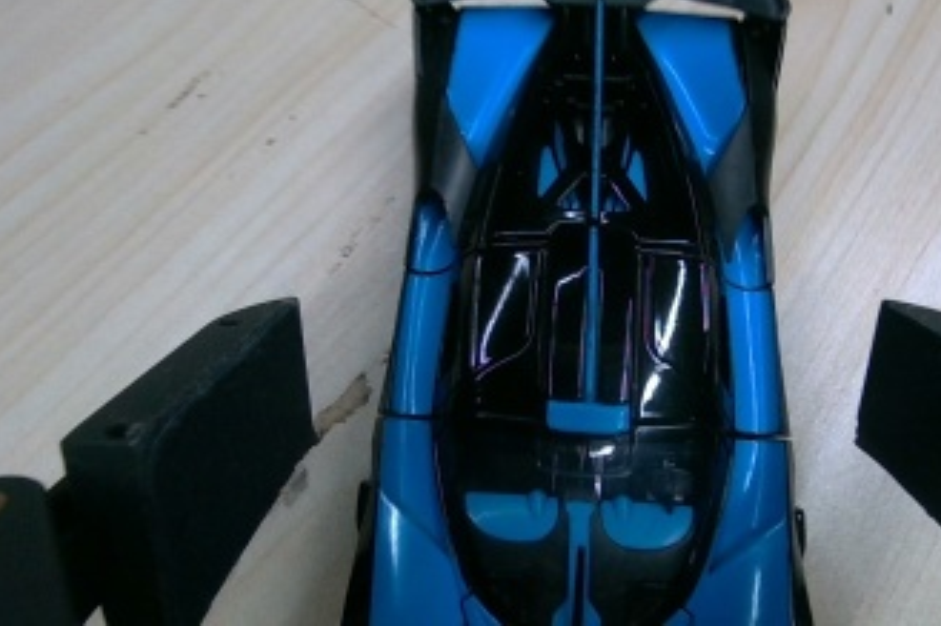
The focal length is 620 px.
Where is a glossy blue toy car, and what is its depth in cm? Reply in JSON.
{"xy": [576, 501], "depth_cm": 9.8}
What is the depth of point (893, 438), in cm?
8.6
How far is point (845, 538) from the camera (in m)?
0.110
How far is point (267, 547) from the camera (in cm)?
11.2
